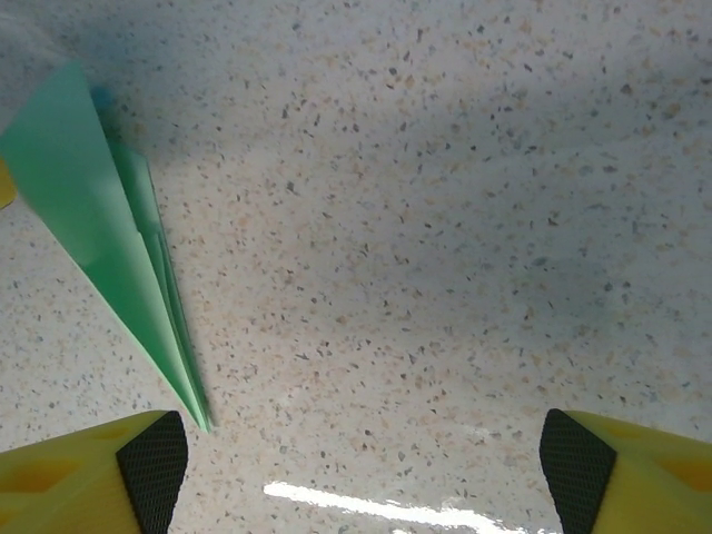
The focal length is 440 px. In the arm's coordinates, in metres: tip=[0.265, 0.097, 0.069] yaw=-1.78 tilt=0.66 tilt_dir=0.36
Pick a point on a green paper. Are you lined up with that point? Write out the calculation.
Green paper: at (87, 186)
Going straight down, the gripper lands at: (434, 385)
Gap right in the picture ≈ -0.169 m
Gap up in the picture ≈ 0.089 m
Picture right, in the arm's axes = (cos(yaw), sin(yaw)) = (cos(-1.78), sin(-1.78)) = (-0.208, -0.978)
Picture up, in the arm's axes = (-sin(yaw), cos(yaw)) = (0.978, -0.208)
Move = gap right × picture right + gap up × picture up = -0.169 × (-0.208, -0.978) + 0.089 × (0.978, -0.208) = (0.122, 0.147) m
New position = tip + move = (0.265, 0.097) + (0.122, 0.147) = (0.387, 0.244) m
Length of the move = √(0.122² + 0.147²) = 0.191 m
Lined up (within 0.02 m)? 0.191 ≥ 0.02, so no
